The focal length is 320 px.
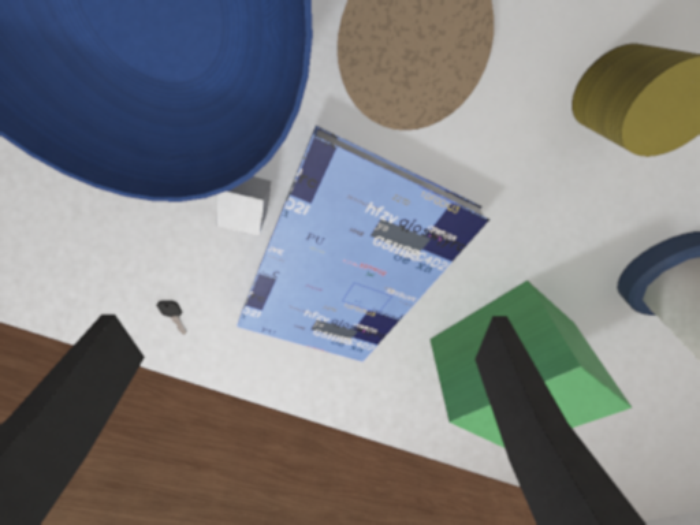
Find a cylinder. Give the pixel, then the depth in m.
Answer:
(641,99), 0.160 m

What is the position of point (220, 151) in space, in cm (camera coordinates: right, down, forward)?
(-8.1, -7.0, 20.1)

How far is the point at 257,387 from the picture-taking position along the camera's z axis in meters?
0.437

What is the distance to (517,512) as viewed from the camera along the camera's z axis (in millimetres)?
980

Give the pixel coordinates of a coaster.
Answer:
(413, 58)

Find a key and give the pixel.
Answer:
(172, 313)

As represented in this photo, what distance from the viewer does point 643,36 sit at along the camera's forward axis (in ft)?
0.609

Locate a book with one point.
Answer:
(354, 249)

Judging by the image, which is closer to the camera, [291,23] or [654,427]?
[291,23]

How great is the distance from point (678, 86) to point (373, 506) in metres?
0.844

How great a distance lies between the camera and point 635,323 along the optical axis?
0.350 meters

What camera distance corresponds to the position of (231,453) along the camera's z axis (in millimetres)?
607

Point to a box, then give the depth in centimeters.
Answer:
(547, 353), 25.9 centimeters

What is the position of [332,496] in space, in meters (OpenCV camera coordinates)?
(-0.036, 0.490, 0.670)

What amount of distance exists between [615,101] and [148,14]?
25.8cm

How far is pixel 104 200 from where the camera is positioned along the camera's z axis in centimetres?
25.3

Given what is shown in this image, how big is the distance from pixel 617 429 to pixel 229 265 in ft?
2.134

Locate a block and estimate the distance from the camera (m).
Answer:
(245, 207), 0.223 m

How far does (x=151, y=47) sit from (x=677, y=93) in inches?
11.07

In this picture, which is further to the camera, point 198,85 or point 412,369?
point 412,369

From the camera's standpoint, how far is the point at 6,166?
9.27 inches

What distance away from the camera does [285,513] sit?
0.598m

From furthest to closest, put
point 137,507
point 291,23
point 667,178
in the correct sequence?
point 137,507, point 667,178, point 291,23
